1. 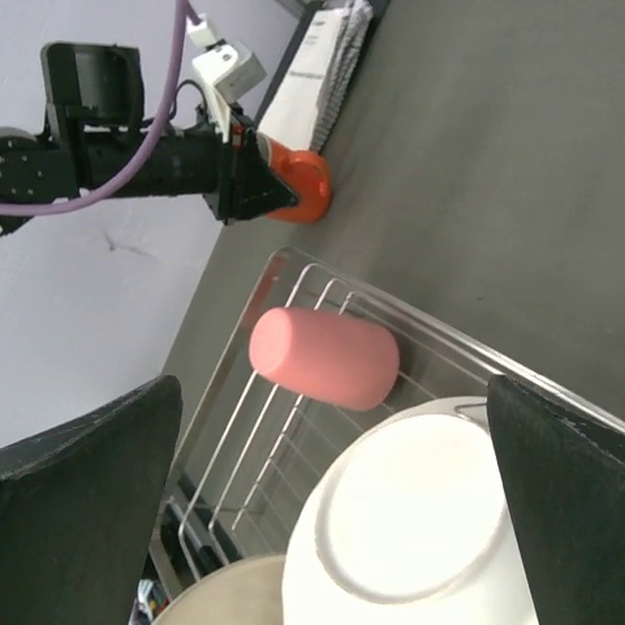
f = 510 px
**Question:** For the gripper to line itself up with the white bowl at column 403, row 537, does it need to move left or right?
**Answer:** Right.

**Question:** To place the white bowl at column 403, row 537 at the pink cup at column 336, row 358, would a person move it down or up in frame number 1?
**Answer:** Up.

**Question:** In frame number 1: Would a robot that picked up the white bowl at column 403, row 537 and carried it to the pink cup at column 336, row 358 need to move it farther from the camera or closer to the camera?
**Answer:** Farther.

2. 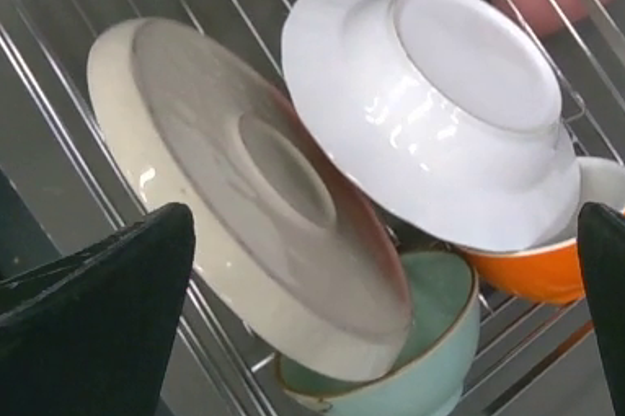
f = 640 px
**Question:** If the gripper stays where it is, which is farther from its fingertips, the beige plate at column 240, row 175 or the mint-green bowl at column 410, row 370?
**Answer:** The mint-green bowl.

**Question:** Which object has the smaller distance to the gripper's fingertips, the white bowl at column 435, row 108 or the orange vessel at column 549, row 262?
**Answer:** The white bowl.

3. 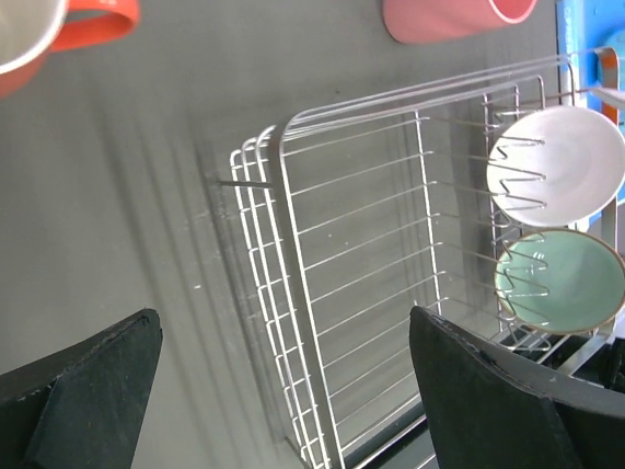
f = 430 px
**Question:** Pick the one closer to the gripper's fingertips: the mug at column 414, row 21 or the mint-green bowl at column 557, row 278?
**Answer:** The mug.

